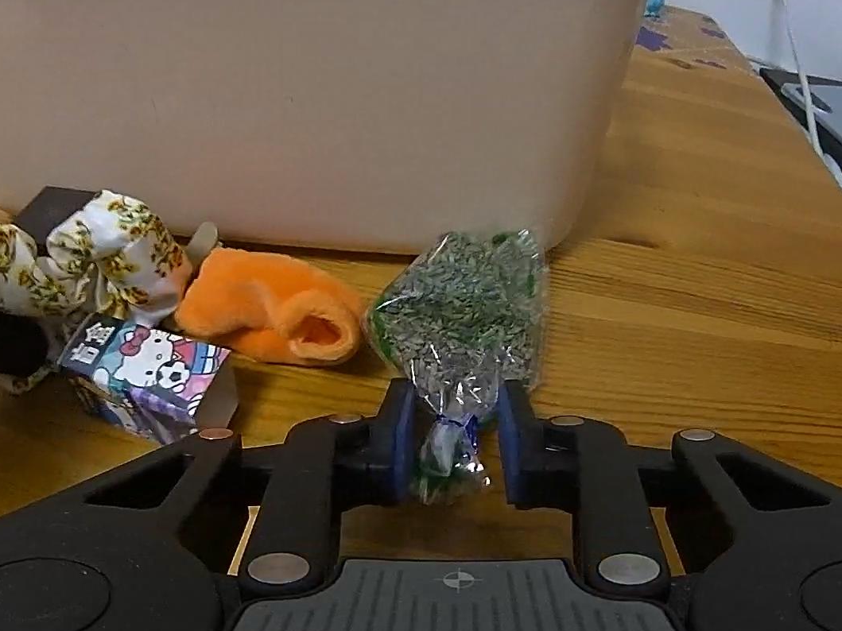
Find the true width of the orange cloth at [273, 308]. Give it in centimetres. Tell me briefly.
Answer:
Roughly 3.3 cm.
